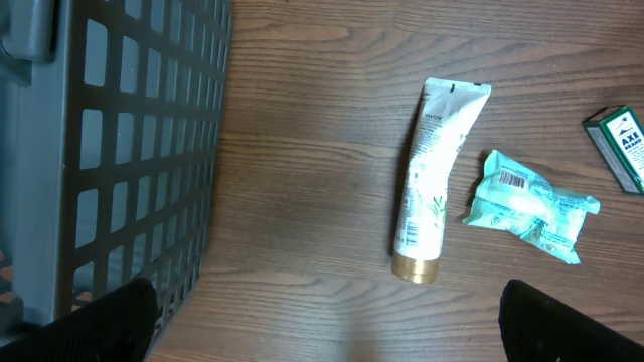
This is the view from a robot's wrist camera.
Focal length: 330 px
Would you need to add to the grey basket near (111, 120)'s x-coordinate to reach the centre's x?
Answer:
yes
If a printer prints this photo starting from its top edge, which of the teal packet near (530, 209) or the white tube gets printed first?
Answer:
the white tube
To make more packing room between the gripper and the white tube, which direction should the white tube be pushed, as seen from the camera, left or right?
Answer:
right
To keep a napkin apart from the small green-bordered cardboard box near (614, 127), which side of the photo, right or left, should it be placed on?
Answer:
left
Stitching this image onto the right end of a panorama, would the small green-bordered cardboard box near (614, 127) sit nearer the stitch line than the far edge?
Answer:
no
